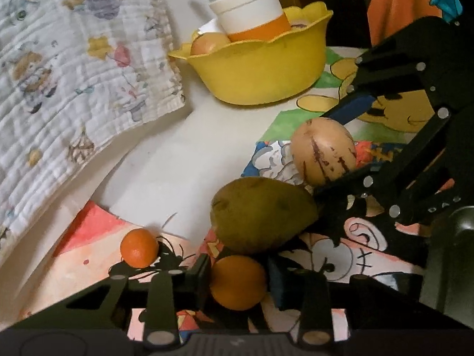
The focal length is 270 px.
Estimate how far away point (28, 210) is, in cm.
18.2
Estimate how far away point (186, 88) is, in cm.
36.2
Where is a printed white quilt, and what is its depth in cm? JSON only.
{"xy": [40, 74], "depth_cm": 17.1}
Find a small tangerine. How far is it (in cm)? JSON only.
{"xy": [139, 247], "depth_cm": 20.3}
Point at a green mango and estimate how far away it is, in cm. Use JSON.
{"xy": [261, 215], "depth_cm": 15.9}
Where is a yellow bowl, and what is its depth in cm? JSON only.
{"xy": [261, 74], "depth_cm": 27.0}
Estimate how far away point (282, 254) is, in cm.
18.2
